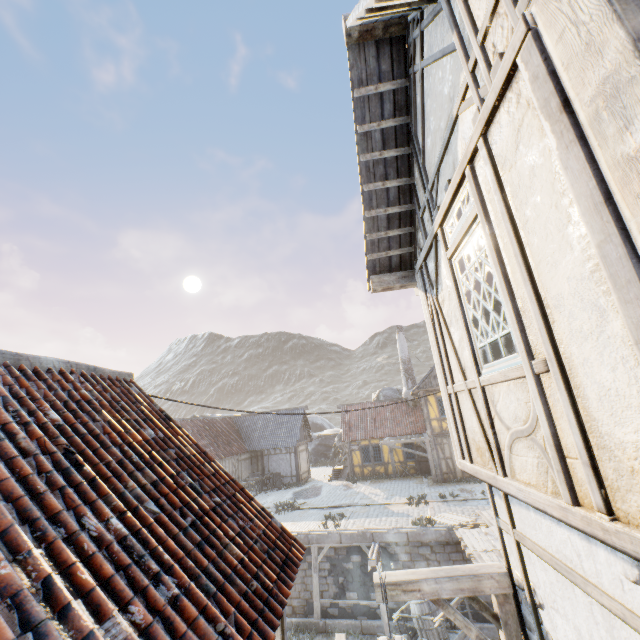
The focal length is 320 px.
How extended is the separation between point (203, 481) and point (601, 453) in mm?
4546

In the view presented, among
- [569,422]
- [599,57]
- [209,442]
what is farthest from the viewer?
[209,442]

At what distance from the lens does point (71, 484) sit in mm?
2908

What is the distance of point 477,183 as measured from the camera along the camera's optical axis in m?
2.80

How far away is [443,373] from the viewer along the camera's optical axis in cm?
446

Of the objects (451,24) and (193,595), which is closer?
(193,595)

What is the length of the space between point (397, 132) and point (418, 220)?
135 cm

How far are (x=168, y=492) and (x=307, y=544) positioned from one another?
13.1 m

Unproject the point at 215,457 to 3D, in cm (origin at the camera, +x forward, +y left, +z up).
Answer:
(2256, 737, -969)

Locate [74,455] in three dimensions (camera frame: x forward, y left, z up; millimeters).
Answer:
(3205, 2459, -1357)

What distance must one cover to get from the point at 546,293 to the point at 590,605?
238 cm

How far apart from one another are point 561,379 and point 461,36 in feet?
10.3

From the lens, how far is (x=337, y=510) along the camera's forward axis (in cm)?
1758

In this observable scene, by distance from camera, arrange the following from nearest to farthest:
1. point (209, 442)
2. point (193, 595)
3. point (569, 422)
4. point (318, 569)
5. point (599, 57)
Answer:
point (599, 57)
point (569, 422)
point (193, 595)
point (318, 569)
point (209, 442)

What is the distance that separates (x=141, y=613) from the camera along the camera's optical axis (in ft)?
7.48

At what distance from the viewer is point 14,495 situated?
2402mm

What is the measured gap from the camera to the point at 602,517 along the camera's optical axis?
182 centimetres

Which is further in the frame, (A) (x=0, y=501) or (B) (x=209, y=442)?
(B) (x=209, y=442)

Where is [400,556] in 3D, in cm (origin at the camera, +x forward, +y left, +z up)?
(1320, -332, -976)

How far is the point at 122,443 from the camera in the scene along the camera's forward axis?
3947 millimetres

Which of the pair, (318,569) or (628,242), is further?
(318,569)

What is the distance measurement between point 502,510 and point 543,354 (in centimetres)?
252

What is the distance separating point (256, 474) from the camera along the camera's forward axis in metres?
25.8
